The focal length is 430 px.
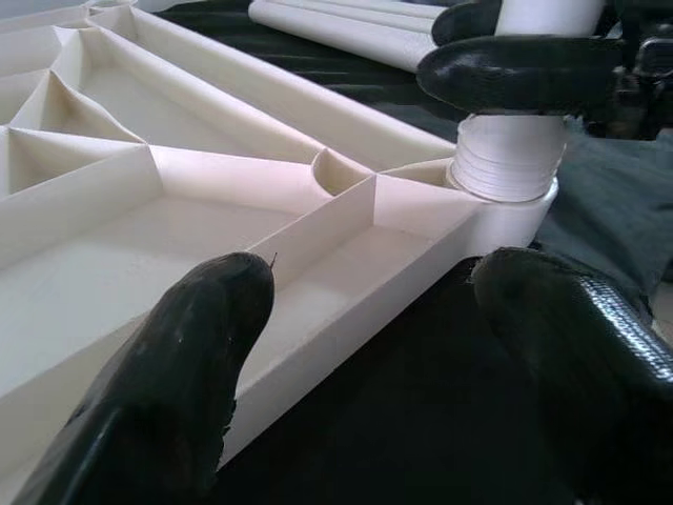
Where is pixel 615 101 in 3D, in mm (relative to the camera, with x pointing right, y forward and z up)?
(88, 138, 48)

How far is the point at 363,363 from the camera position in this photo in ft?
0.659

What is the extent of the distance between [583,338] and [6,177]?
30.9 cm

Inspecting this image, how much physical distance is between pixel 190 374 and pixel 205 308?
0.013 m

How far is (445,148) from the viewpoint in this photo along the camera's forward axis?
264mm

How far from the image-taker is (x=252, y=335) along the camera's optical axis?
0.090 meters

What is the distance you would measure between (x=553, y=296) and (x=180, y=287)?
65 millimetres

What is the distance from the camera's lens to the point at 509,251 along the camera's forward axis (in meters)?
0.096

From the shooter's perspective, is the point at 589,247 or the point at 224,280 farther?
the point at 589,247

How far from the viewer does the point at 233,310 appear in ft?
0.261

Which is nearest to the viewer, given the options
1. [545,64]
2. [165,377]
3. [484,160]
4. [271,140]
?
[165,377]

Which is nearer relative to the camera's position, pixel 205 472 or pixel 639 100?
pixel 205 472

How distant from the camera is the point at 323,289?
0.216 meters

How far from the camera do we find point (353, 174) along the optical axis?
0.807ft

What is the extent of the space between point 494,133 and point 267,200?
13.0 centimetres

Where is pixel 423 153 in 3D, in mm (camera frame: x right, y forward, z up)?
(52, 274, 62)

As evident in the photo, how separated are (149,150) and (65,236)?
67 millimetres

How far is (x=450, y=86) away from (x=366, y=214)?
0.103 meters

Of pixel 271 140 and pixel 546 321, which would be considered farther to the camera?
pixel 271 140

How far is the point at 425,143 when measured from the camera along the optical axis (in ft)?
0.891

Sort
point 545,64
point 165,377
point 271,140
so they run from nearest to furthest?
point 165,377, point 545,64, point 271,140

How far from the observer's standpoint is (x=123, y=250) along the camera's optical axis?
0.767ft

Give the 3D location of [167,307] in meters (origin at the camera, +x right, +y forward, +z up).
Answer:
(-0.028, 0.069, -0.009)
